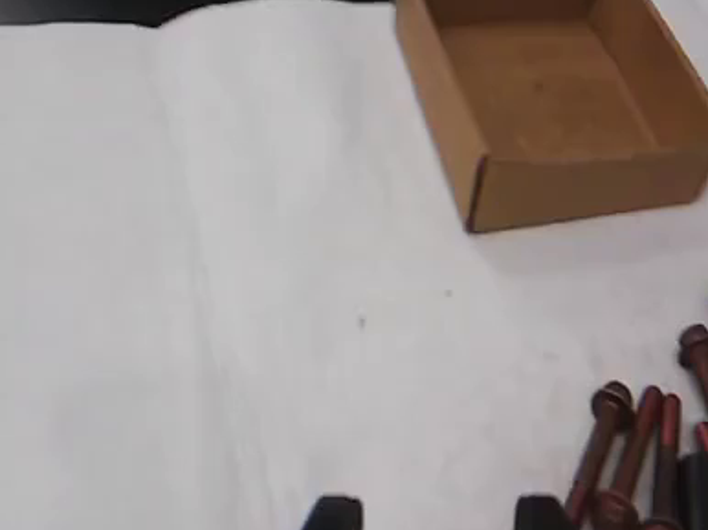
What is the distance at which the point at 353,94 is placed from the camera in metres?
0.484

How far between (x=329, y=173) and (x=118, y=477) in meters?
0.185

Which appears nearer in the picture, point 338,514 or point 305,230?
point 338,514

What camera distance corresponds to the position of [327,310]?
1.265 feet

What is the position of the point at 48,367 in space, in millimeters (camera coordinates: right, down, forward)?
(-112, 38, 345)

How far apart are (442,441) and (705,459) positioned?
0.101 meters

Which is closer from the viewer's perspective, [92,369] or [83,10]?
[92,369]

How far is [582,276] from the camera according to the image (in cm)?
41.9

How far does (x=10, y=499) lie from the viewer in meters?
0.307

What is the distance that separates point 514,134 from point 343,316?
0.486 feet

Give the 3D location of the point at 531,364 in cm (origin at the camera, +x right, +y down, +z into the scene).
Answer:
(7.5, 4.2, 37.9)

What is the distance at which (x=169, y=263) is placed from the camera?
391 mm

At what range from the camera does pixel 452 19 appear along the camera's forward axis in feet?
1.668

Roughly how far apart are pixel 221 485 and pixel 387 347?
0.092 metres

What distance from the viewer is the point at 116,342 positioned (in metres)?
0.358

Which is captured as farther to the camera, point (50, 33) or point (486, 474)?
point (50, 33)

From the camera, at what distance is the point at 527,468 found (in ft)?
1.125
